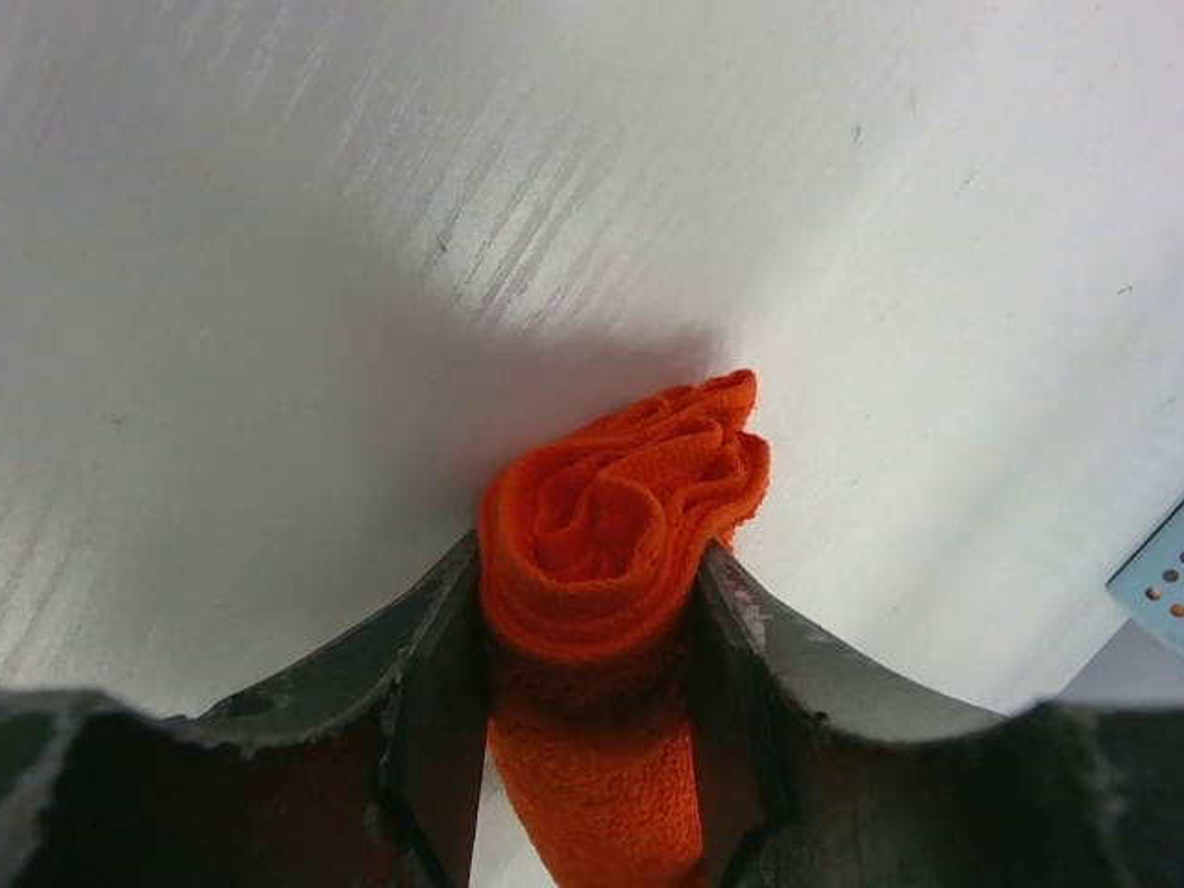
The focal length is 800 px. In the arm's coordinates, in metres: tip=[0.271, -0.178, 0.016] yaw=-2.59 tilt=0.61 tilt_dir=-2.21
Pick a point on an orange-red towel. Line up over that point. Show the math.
Orange-red towel: pixel (609, 507)
Where the gripper would land: (555, 511)
Offset right in the image ≈ -0.004 m
Offset up in the image ≈ 0.020 m
Image right, in the arm's axes = (cos(yaw), sin(yaw)) = (cos(-2.59), sin(-2.59)) = (-0.852, -0.524)
Image up, in the arm's axes = (-sin(yaw), cos(yaw)) = (0.524, -0.852)
Move = offset right · image right + offset up · image up = -0.004 · (-0.852, -0.524) + 0.020 · (0.524, -0.852) = (0.014, -0.015) m
Target = tip + move = (0.271, -0.178) + (0.014, -0.015) = (0.285, -0.193) m
Distance to move = √(0.014² + (-0.015)²) = 0.021 m
Lined up before the move (within 0.02 m)? 0.021 ≥ 0.02, so no
